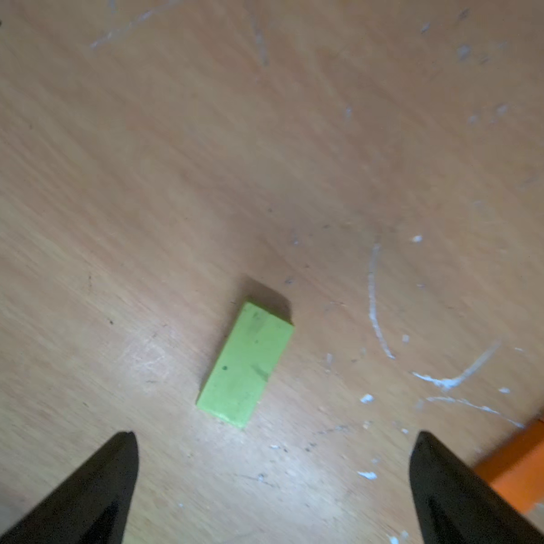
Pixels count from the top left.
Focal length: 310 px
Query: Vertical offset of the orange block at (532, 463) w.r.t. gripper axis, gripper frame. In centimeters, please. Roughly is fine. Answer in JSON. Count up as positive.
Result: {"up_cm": -9}
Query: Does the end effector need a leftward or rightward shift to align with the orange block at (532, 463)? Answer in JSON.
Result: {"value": "right"}
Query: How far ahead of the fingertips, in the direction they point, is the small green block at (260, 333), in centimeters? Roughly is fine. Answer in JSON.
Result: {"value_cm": 7}
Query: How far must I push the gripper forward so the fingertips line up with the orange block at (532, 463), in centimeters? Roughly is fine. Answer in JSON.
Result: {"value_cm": 5}
